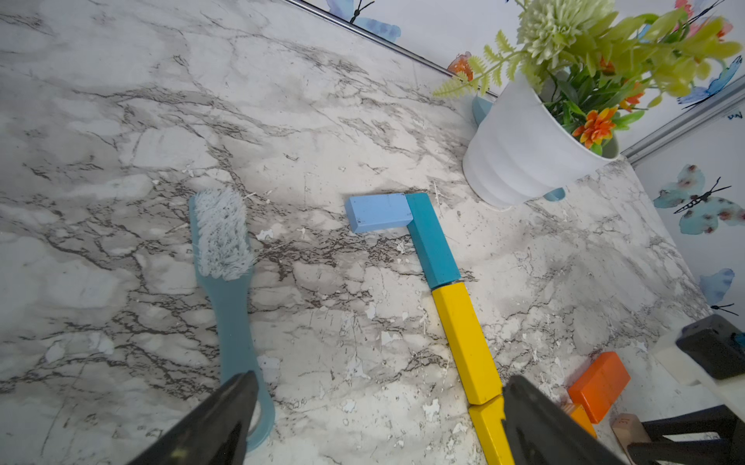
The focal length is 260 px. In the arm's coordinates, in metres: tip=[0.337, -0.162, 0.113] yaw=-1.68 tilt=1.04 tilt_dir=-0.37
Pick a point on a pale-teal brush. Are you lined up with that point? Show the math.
Pale-teal brush: pixel (226, 257)
Spot straight below the gripper: (314, 389)
Error right in the image ≈ -0.071 m
Error up in the image ≈ 0.073 m
Image right, in the arm's axes = (cos(yaw), sin(yaw)) = (cos(-1.68), sin(-1.68)) = (-0.109, -0.994)
Image up, in the arm's axes = (-sin(yaw), cos(yaw)) = (0.994, -0.109)
Move = error right · image right + error up · image up = -0.071 · (-0.109, -0.994) + 0.073 · (0.994, -0.109) = (0.080, 0.063) m
Target = tip + move = (0.337, -0.162) + (0.080, 0.063) = (0.417, -0.099) m
Distance to move = √(0.080² + 0.063²) = 0.102 m
Lined up (within 0.02 m)? 0.102 ≥ 0.02, so no
